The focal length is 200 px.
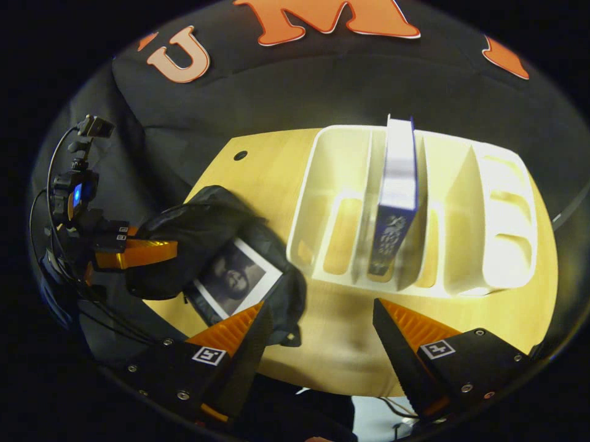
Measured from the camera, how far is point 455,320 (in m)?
0.206

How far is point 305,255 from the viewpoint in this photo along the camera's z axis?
30.9cm

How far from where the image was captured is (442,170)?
0.260m

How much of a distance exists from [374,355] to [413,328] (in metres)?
0.232

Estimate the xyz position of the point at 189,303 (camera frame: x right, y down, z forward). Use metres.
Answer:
(-0.269, 0.228, 0.401)

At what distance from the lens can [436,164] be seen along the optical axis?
25.7 cm

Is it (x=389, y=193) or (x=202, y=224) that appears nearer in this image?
(x=389, y=193)

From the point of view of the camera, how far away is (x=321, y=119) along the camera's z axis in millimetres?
542

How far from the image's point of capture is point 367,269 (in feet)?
0.978

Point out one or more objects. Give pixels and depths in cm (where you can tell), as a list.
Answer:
- bookshelf [498,214]
- schoolbag [208,230]: 31.1 cm

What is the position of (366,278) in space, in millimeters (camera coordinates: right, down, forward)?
(119, 109, 301)

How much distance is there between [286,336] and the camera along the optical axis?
0.280 m

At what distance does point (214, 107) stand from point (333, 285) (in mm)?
739

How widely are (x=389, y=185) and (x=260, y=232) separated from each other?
31.3 cm

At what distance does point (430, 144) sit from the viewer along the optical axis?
229 millimetres

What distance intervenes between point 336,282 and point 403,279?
11.6cm

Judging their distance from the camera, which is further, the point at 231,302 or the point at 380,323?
the point at 231,302

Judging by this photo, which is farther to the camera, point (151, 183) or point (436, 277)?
point (151, 183)
